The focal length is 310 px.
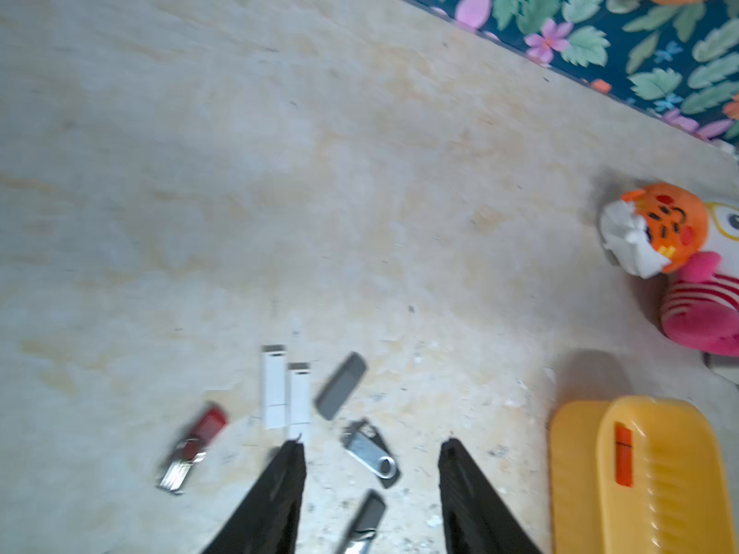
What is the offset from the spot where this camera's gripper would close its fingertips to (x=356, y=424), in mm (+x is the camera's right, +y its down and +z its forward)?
(-14, 68, 173)

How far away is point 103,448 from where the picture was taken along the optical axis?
0.22 meters

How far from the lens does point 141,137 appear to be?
27.0cm

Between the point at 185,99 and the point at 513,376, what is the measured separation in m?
0.41

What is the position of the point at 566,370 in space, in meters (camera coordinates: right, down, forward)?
(0.221, 0.099, 0.342)

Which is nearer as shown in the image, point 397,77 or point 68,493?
point 68,493

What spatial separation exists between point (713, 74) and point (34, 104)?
0.84 meters

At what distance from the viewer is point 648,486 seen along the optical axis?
329mm

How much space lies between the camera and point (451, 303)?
1.048 feet

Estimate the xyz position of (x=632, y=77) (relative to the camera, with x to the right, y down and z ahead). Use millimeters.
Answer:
(416, -295, 477)

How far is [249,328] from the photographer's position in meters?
0.26

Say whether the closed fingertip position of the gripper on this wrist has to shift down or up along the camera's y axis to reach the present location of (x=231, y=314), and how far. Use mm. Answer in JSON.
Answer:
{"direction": "up", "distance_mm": 22}

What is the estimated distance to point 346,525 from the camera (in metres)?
0.25

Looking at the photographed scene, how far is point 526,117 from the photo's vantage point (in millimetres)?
420

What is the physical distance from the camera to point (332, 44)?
35.0cm

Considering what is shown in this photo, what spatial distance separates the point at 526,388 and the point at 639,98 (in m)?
0.52

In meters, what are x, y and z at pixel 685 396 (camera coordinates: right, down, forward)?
(0.410, 0.145, 0.389)

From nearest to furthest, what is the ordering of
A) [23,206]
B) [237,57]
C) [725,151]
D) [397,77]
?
[23,206], [237,57], [397,77], [725,151]

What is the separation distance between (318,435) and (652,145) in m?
0.65

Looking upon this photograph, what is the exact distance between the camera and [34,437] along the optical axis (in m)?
0.21

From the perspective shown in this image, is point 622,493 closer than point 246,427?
No

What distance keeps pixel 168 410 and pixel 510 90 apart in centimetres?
51.4

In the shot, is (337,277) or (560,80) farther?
(560,80)

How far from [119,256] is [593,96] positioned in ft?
2.11

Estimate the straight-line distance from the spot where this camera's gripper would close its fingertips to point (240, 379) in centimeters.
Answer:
18.9

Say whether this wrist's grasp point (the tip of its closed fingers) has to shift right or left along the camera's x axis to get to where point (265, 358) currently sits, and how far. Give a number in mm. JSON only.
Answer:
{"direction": "left", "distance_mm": 87}

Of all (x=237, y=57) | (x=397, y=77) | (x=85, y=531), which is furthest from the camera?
(x=397, y=77)
